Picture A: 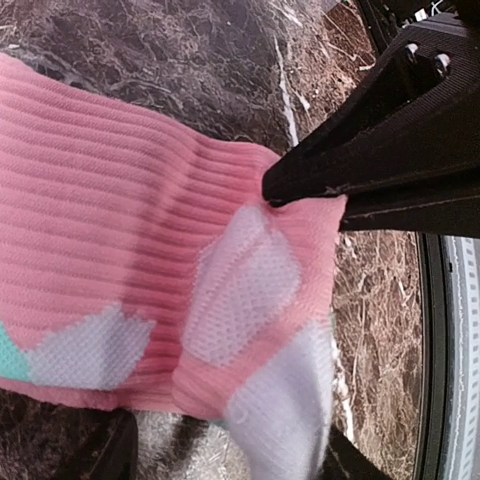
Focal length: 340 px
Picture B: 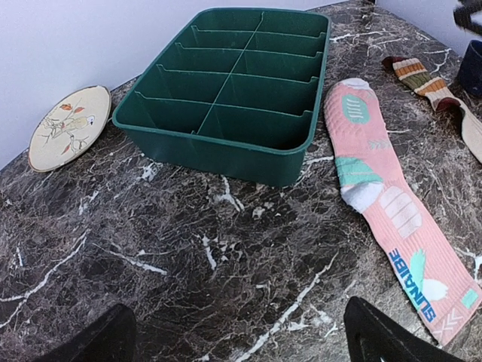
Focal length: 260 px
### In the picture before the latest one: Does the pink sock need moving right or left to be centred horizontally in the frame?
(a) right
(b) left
(a)

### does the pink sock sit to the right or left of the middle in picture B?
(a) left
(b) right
(b)

